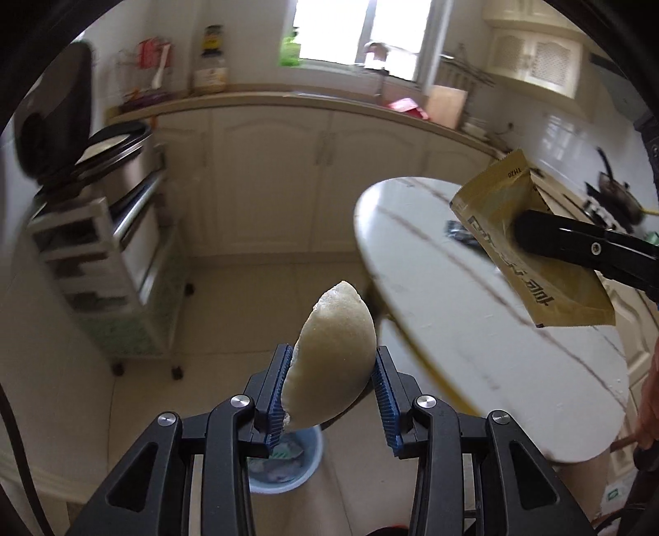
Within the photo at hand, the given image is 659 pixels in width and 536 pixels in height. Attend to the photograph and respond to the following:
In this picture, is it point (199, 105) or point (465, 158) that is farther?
point (465, 158)

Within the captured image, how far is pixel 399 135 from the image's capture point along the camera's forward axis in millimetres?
852

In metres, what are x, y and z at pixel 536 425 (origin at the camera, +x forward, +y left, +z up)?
(0.145, -0.167, -0.112)

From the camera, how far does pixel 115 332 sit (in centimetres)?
57.0

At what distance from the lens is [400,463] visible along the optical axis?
642 mm

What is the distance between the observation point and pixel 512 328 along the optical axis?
220 mm

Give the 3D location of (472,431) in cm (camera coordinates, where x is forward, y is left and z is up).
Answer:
(6.6, -4.4, -4.5)

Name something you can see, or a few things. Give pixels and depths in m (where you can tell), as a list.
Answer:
- wrapper (511, 257): 0.090 m
- light blue trash bin (284, 466)
- table (474, 330): 0.210 m
- rice cooker (103, 153)
- cart (107, 264)

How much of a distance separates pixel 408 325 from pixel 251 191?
0.873 meters

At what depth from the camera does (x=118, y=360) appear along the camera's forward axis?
68.0 centimetres

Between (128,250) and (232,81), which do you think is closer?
(128,250)

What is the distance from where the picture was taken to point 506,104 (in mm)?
1243

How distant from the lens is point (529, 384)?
0.573 feet

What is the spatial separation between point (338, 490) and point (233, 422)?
2.357 feet

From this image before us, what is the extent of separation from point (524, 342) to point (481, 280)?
89mm

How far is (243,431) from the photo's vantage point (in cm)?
6.8

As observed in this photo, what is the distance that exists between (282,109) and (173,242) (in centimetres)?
57.7

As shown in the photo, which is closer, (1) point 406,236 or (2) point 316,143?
(1) point 406,236
